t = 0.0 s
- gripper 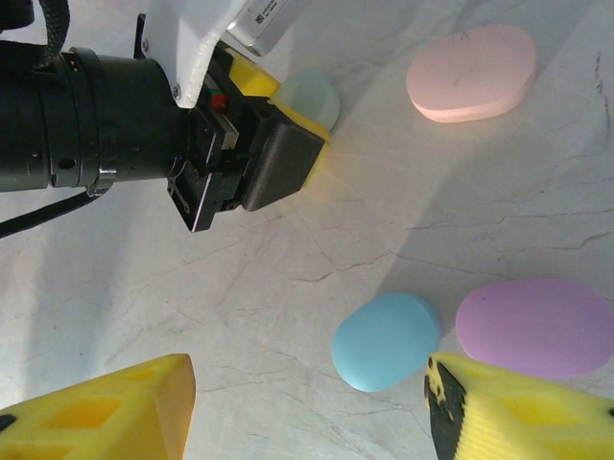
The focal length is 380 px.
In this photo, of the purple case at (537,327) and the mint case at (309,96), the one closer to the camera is the purple case.
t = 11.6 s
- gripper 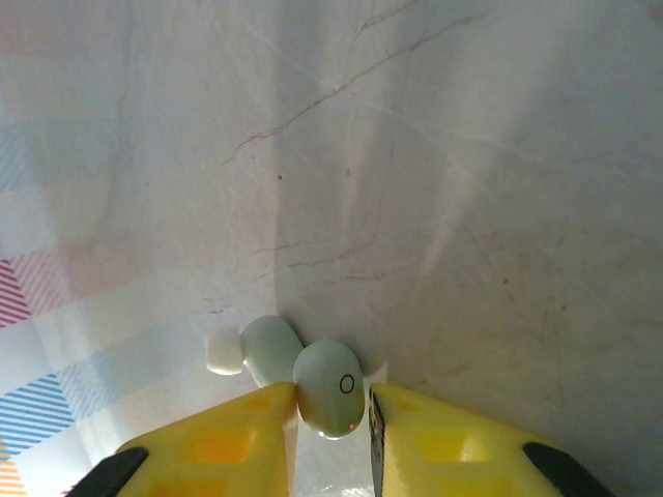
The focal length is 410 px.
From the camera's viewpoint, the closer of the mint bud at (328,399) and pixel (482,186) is pixel (482,186).
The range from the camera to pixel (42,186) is 0.265 m.
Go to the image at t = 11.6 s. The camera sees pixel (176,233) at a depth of 0.145 m.
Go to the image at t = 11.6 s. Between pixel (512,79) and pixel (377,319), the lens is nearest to pixel (512,79).
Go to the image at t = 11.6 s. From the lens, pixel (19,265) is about 0.448 m away.
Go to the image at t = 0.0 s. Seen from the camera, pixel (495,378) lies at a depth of 0.074 m.
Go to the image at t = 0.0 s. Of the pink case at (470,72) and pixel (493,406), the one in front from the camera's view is pixel (493,406).
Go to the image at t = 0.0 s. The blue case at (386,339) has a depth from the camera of 0.196 m.
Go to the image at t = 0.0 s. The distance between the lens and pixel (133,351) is 0.331 m.
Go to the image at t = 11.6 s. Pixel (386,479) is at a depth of 0.068 m.
